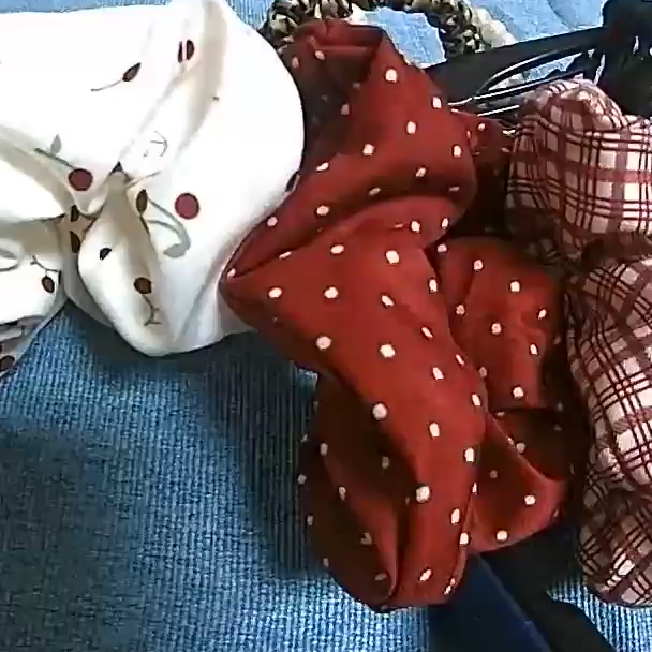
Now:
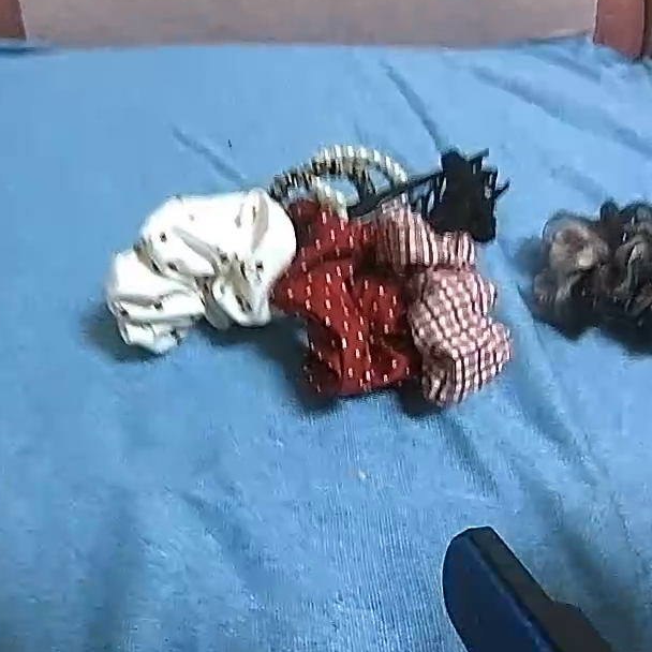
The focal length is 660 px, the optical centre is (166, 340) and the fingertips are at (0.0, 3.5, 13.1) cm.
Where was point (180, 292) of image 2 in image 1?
out of view
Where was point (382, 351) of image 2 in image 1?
[500, 447]
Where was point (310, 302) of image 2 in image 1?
[331, 308]
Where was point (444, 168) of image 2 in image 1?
[618, 24]
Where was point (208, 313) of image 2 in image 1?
[84, 310]
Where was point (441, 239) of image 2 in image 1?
out of view
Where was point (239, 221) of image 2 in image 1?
[139, 75]
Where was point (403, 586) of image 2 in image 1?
out of view
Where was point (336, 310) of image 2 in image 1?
[404, 331]
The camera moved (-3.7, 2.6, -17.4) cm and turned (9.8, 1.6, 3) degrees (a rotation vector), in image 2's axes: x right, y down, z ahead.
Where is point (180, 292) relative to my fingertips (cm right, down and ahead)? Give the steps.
In image 1: out of view, so can't triangulate
Depth by eye ≈ 27.0 cm
Right of the camera = (x - centre x) * depth / focal length = (180 - 166) * 27.0 / 660 = 0.6 cm
Down from the camera = (y - centre y) * depth / focal length = (292 - 340) * 27.0 / 660 = -2.0 cm
Offset = (right, down, depth) - fingertips = (0.6, -2.0, 27.0) - (0.0, 3.5, 13.1) = (0.6, -5.5, 13.9) cm
Between the fingers? no
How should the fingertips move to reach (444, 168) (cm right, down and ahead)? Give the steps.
In image 1: (618, 24)
Lens distortion: too large to triangulate
Depth by eye ≈ 30.8 cm
Right of the camera ≈ 14.2 cm
Down from the camera ≈ -8.8 cm
Offset = (right, down, depth) - fingertips = (14.2, -8.8, 30.8) - (0.0, 3.5, 13.1) = (14.2, -12.3, 17.7) cm
Between the fingers? no
